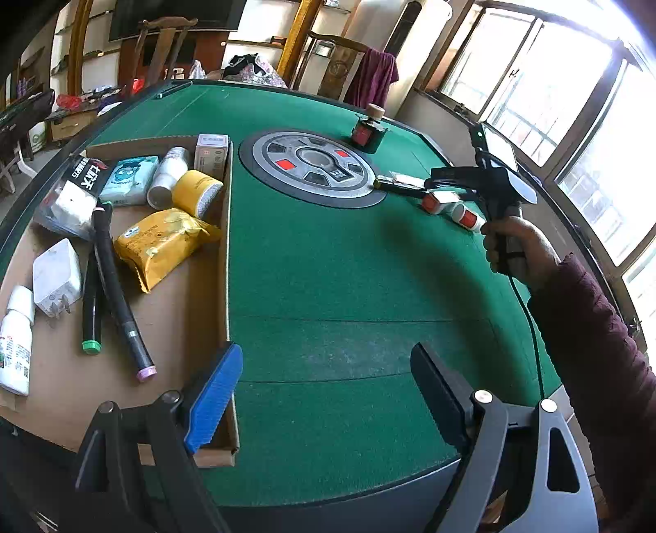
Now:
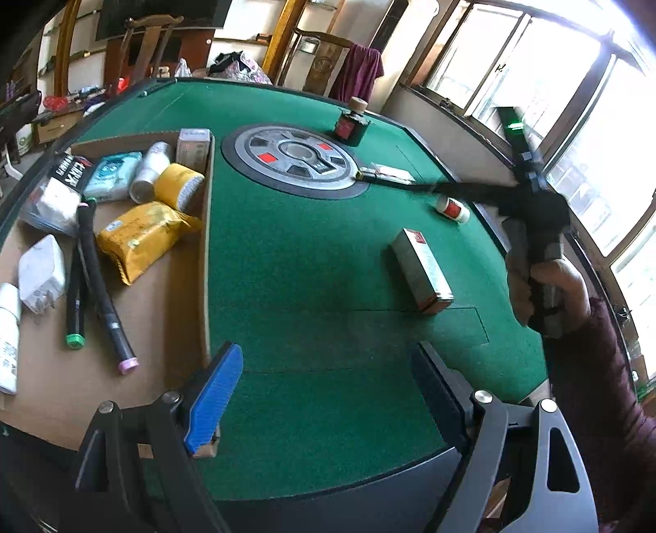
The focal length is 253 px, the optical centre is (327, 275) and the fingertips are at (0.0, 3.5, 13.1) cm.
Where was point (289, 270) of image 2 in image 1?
[308, 280]
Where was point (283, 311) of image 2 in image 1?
[301, 321]
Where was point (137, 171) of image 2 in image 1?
[154, 176]
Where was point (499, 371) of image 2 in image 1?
[510, 382]
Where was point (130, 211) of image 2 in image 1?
[148, 217]
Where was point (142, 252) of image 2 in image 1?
[160, 260]
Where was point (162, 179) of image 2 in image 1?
[180, 186]
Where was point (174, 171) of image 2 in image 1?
[192, 177]
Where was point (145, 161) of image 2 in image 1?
[162, 166]
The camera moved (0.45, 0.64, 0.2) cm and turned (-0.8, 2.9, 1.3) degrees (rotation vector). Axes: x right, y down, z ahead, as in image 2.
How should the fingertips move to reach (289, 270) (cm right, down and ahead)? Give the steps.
Same point in image 1: (308, 280)
Lens distortion: small
Corrected for the turn = (308, 280) rotated by (0.8, -2.9, -1.3) degrees = (295, 277)
Shift in y = 277 − 270 = 7 px, too small to triangulate
Depth by eye ≈ 21.2 cm
Right of the camera = (x − centre x) × depth / focal length = (289 − 327) × 21.2 / 253 = -3.2 cm
Down from the camera = (y − centre y) × depth / focal length = (270 − 275) × 21.2 / 253 = -0.4 cm
From the fingertips = (right, down, depth) − fingertips = (-3.2, -0.4, 21.2) − (0.0, 3.5, 13.1) = (-3.2, -3.9, 8.1) cm
Would the fingertips close on that exact spot? no
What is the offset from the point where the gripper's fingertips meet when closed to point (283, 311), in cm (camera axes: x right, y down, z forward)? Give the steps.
Same point in image 1: (301, 321)
Lens distortion: small
Corrected for the turn = (301, 321) rotated by (0.8, -2.9, -1.3) degrees = (289, 318)
Shift in y = 318 − 311 = 7 px, too small to triangulate
Depth by eye ≈ 18.8 cm
Right of the camera = (x − centre x) × depth / focal length = (283 − 327) × 18.8 / 253 = -3.3 cm
Down from the camera = (y − centre y) × depth / focal length = (311 − 275) × 18.8 / 253 = 2.7 cm
From the fingertips = (right, down, depth) − fingertips = (-3.3, 2.7, 18.8) − (0.0, 3.5, 13.1) = (-3.3, -0.8, 5.7) cm
Would the fingertips close on that exact spot? no
